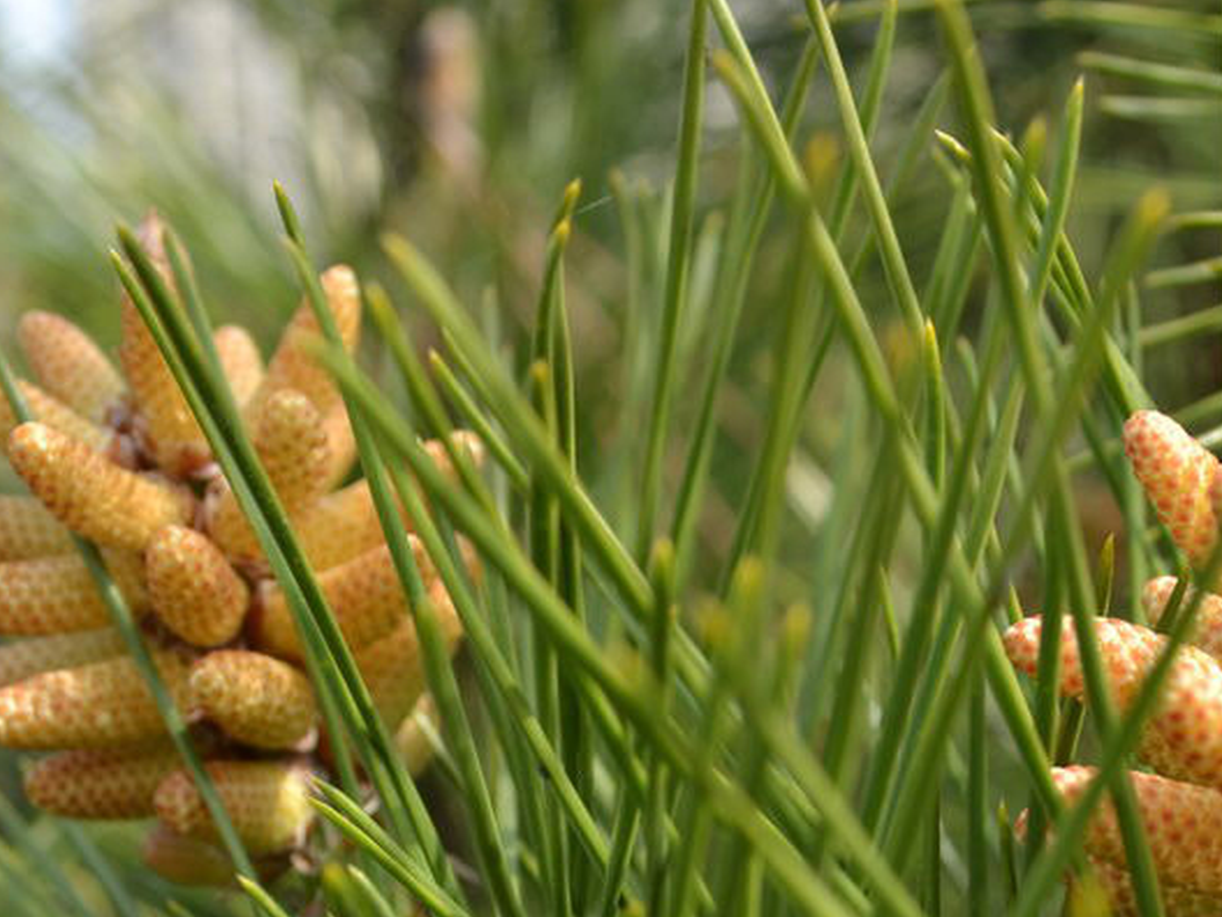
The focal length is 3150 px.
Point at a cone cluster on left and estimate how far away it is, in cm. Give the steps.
Pixel: (172, 580)
Edge pixels: (144, 230), (227, 874)
Apparent size = √((227 - 144)² + (874 - 230)²) = 649 px
Actual size ≈ 4.3 cm
Distance from the camera = focal length × actual size / apparent size = 3150 × 4.3 / 649 = 20.9 cm
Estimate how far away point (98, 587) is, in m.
0.205
